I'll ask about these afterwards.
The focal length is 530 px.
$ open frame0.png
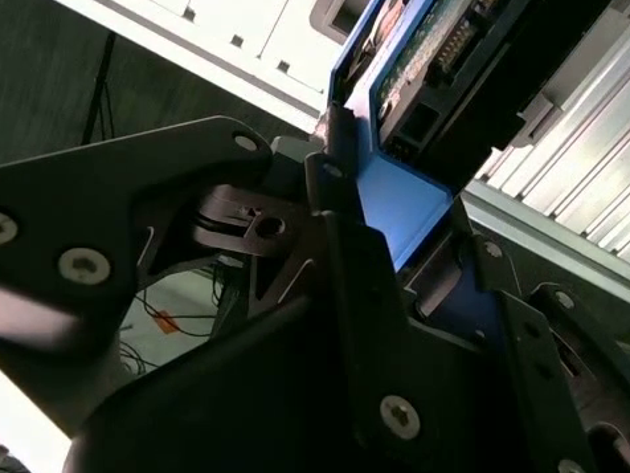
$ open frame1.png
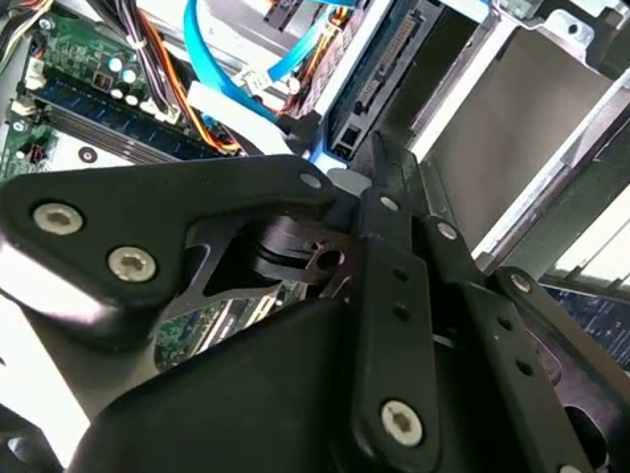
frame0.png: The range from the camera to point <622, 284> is 50.7 centimeters.
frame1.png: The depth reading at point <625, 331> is 43.8 centimeters.
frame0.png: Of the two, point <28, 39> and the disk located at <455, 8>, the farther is point <28, 39>.
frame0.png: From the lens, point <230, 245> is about 11.0 centimeters away.
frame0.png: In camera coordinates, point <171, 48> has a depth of 39.9 centimeters.
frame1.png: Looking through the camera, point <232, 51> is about 32.0 centimeters away.
